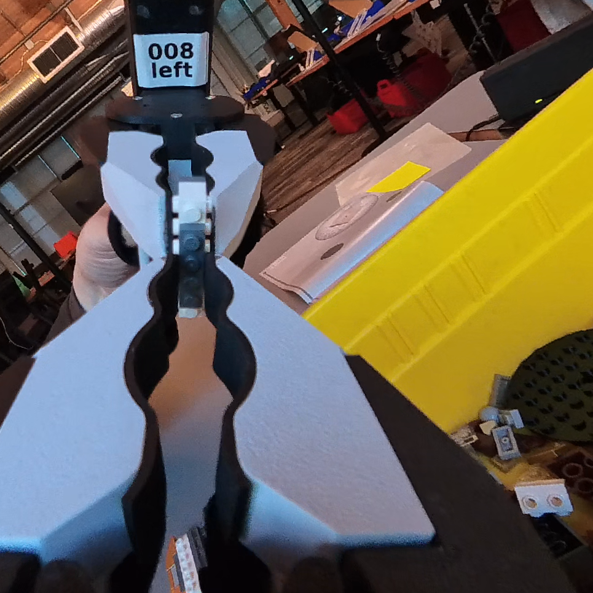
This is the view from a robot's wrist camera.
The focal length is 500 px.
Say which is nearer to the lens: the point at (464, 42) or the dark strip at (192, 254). the dark strip at (192, 254)
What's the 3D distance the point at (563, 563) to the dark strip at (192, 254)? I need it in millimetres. 151 millimetres
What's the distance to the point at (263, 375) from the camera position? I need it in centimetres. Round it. 9 centimetres
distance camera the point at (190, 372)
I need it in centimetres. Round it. 54 centimetres
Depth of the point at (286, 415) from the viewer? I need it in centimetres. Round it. 8 centimetres
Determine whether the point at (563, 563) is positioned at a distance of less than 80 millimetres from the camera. no
